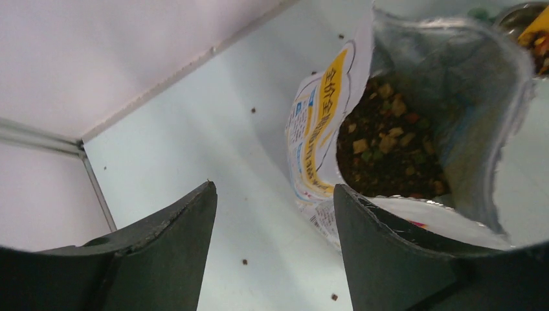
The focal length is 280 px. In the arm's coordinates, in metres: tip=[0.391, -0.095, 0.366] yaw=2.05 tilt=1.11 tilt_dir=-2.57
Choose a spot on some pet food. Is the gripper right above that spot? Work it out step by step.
Pet food: pixel (388, 152)
Where the gripper would land: (307, 206)
Offset right in the image ≈ 0.111 m
Offset up in the image ≈ 0.071 m
Image right, in the arm's axes = (cos(yaw), sin(yaw)) = (cos(2.05), sin(2.05)) = (-0.461, 0.887)
Image up, in the arm's axes = (-sin(yaw), cos(yaw)) = (-0.887, -0.461)
Move = offset right × image right + offset up × image up = 0.111 × (-0.461, 0.887) + 0.071 × (-0.887, -0.461) = (-0.114, 0.066) m
Target = tip + move = (0.391, -0.095) + (-0.114, 0.066) = (0.277, -0.029) m
Distance to move = √((-0.114)² + 0.066²) = 0.132 m
Lined up (within 0.02 m)? 0.132 ≥ 0.02, so no
